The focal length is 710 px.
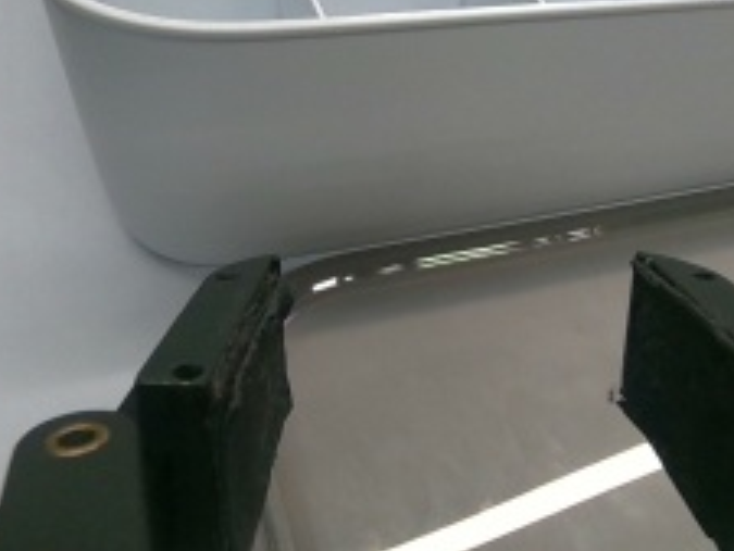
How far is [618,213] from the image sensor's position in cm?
21.7

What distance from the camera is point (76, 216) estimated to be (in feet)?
0.645

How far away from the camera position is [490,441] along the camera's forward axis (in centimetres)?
16.7

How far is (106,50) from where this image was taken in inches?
5.23

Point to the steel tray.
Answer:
[706,249]

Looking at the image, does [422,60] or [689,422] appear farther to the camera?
[422,60]

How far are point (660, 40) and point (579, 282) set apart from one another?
6.9 centimetres

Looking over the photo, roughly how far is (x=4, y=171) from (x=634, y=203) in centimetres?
18.8

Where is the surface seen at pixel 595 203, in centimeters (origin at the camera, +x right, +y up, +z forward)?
(7.0, 2.2, 21.5)

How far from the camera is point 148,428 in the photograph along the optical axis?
0.071m

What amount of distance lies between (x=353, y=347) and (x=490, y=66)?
7.5 cm

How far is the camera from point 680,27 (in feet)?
0.527

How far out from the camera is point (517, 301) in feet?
0.637

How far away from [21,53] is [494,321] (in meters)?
0.180

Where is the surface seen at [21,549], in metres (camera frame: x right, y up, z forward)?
(-0.026, -0.021, 0.054)

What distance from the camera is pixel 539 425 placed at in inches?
6.74

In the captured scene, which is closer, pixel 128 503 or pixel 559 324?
pixel 128 503

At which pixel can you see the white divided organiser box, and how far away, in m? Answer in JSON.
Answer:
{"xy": [474, 122], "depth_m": 0.167}

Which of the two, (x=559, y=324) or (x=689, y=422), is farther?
(x=559, y=324)
